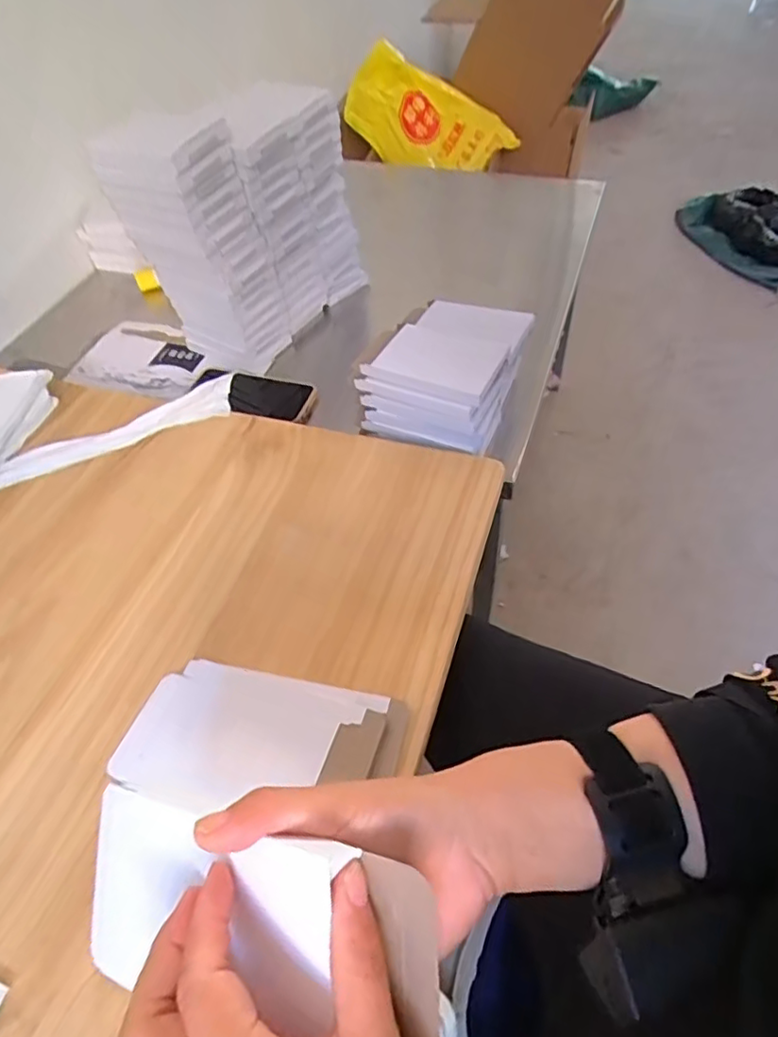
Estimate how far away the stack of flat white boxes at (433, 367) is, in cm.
68.8
